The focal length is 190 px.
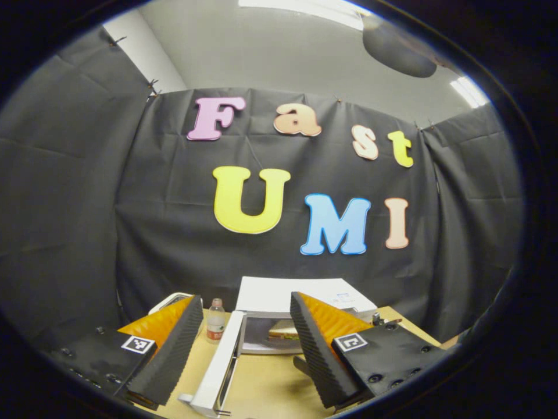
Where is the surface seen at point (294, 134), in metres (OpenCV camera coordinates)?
(0.095, -0.443, 0.901)

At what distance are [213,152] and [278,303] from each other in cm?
76.6

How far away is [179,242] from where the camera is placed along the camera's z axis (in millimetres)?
713

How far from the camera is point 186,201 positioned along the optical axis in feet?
2.443

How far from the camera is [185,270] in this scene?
69.7 cm

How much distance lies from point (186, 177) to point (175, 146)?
0.205m

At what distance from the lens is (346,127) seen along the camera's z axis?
3.156ft

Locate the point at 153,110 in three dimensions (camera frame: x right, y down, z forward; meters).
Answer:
(-0.676, -0.662, 0.734)

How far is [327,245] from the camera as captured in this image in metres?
0.857

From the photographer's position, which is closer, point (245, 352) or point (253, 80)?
point (245, 352)

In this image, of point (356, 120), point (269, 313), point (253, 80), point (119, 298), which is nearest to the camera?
point (269, 313)

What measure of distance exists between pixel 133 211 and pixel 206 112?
2.324 feet

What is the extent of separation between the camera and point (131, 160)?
0.685 m

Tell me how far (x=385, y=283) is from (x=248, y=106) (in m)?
1.359

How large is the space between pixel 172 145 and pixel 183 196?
1.030 feet

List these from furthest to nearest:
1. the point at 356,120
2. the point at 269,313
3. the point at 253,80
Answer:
1. the point at 253,80
2. the point at 356,120
3. the point at 269,313

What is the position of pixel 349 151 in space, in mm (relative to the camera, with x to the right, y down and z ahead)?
(404, -362, 938)

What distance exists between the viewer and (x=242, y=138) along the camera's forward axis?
854 mm

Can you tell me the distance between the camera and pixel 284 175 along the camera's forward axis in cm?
85.3

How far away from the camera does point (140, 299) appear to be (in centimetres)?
63.9

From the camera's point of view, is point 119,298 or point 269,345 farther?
point 119,298

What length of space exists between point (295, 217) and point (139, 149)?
0.869 m

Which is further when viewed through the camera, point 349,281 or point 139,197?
point 349,281
